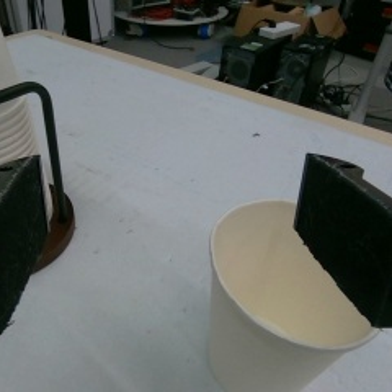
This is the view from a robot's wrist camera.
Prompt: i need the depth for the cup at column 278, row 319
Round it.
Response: It's 23 centimeters away.

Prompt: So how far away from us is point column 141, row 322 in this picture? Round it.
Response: Looks like 23 centimeters.

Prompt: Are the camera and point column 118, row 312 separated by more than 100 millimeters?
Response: yes

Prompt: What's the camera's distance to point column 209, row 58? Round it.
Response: That's 248 centimeters.

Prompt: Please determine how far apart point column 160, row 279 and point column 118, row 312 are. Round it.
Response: Just about 4 centimeters.

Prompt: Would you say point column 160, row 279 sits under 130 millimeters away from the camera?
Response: no

